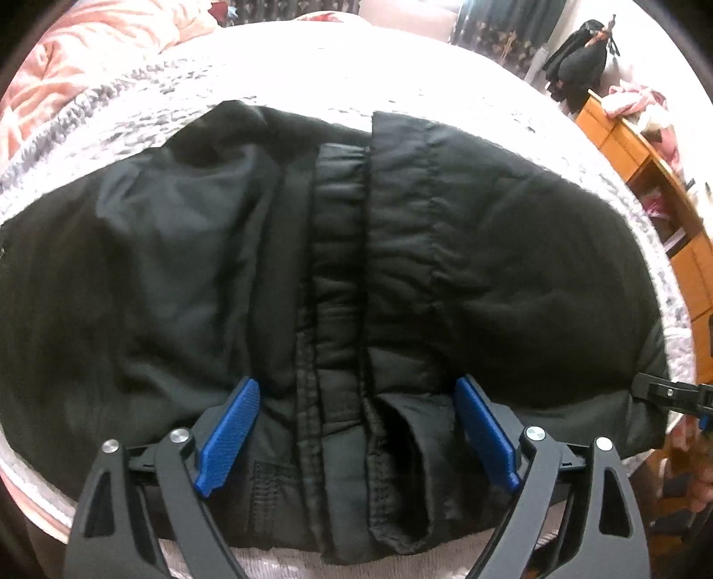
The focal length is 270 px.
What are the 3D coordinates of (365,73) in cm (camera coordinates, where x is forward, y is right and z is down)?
(31.9, 1.5, -36.7)

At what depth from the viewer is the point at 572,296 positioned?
0.333 ft

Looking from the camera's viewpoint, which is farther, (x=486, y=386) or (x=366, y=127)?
(x=366, y=127)

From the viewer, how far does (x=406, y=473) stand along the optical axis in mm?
93

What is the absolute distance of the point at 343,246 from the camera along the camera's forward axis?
0.390 feet

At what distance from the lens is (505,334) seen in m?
0.10

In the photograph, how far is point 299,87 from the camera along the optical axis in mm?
261

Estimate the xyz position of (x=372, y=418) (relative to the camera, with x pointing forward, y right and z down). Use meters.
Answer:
(0.104, 0.007, 0.046)

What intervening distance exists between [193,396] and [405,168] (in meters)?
0.14

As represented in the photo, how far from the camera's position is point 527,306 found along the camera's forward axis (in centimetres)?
10.4

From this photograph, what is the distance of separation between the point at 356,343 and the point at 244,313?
0.06 meters

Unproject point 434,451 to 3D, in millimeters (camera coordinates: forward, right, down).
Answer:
(91, 30, 56)

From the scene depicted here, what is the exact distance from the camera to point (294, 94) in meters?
0.25

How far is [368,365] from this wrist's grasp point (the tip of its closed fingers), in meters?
0.02

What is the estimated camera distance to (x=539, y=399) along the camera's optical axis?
0.11m

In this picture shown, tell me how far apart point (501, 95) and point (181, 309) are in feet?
2.33

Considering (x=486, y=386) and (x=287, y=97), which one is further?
(x=287, y=97)

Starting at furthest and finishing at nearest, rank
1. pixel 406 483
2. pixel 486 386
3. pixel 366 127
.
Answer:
pixel 366 127 > pixel 486 386 > pixel 406 483

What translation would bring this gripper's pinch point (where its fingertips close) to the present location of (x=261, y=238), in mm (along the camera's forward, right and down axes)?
(1, -48, -68)

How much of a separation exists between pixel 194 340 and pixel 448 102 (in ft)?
1.40

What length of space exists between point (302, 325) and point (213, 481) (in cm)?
7.5

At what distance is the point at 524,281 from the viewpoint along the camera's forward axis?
0.11 m

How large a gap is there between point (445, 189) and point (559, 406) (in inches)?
5.00

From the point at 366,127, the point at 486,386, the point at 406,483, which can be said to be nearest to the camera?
the point at 406,483

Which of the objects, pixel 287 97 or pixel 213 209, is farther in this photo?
pixel 287 97

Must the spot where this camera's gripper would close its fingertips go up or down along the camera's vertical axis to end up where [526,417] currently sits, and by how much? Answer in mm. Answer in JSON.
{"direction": "down", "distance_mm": 22}

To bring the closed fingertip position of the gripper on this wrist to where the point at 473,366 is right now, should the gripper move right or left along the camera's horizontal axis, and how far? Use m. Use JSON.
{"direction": "right", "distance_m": 0.053}
